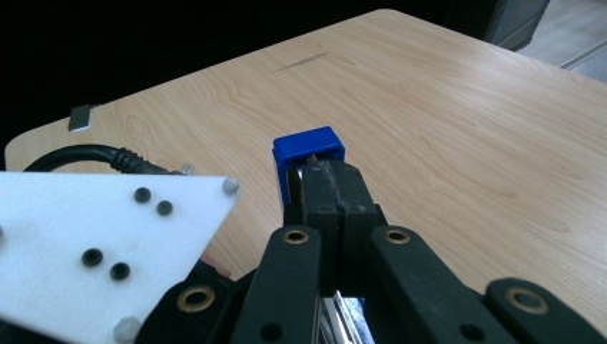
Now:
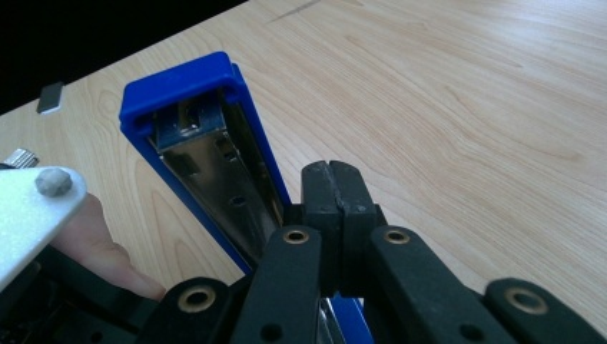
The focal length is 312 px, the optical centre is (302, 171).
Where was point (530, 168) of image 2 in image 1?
[481, 201]
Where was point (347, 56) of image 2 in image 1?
[343, 105]
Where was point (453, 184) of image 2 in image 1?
[426, 209]
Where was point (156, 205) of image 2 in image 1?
hidden
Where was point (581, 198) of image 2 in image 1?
[515, 223]
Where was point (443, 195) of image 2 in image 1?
[418, 217]
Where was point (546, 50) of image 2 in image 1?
[493, 115]
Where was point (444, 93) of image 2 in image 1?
[419, 141]
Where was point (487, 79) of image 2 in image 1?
[451, 133]
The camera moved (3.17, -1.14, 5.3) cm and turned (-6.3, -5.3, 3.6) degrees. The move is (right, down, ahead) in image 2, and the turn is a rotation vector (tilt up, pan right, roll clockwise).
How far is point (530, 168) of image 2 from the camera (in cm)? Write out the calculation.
In image 1: (481, 201)
Lens distortion: small
With the camera's turn undone = (481, 201) rotated by (6.3, 5.3, -3.6) degrees = (522, 154)
Parallax in y = 154 − 168 = -14 px
Pixels from centre = 154 − 171 = -17 px
Depth = (focal length × move down − pixels from centre × move ahead) / parallax = (312 × (-1.14) − (-17) × 5.3) / (-14) = (-355.68 − (-90.1)) / (-14) = -265.58 / (-14) = 19.0 cm
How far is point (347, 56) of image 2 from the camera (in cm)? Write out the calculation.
In image 1: (343, 105)
Lens distortion: small
With the camera's turn undone = (343, 105) rotated by (6.3, 5.3, -3.6) degrees = (369, 63)
Parallax in x = 369 − 347 = 22 px
Pixels from centre = 369 − 302 = 67 px
Depth = (focal length × move right − pixels from centre × move ahead) / parallax = (312 × 3.17 − 67 × 5.3) / 22 = (989.04 − 355.1) / 22 = 633.94 / 22 = 28.8 cm
